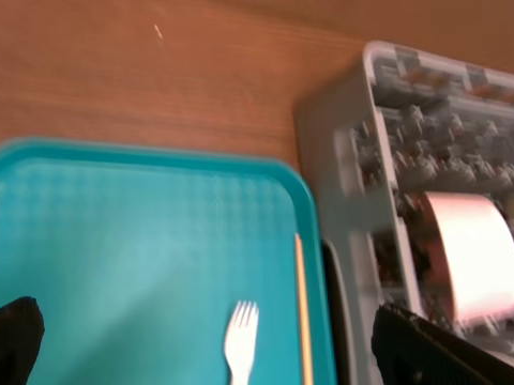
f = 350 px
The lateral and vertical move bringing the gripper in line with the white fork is 0.030 m right and 0.168 m down.
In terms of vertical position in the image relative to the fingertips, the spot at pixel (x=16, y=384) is further down.
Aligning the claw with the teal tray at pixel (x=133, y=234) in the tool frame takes 0.064 m left and 0.090 m down.
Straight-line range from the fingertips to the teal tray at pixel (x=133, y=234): 0.211 m.
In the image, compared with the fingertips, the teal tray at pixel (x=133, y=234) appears higher.
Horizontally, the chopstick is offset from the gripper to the right.
